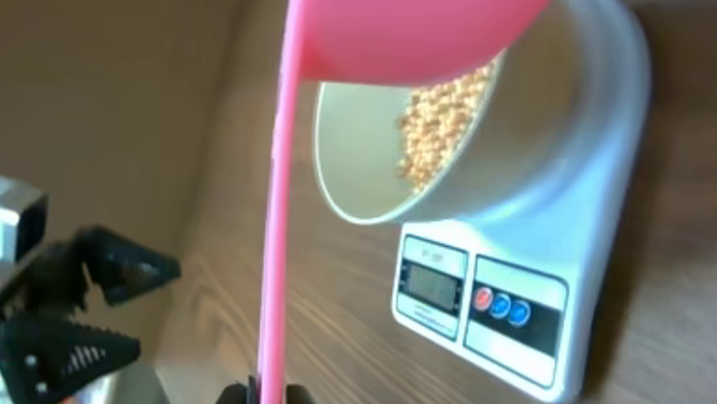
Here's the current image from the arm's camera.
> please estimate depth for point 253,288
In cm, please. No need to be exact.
Looks like 71 centimeters.
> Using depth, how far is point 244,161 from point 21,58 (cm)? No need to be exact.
Around 44 centimeters, point to point.
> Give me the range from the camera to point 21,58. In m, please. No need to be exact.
The depth is 0.92 meters.
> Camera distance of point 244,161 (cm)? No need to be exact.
The camera is 85 centimeters from point 244,161.
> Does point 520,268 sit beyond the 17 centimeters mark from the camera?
Yes.
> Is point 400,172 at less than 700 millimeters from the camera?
Yes.
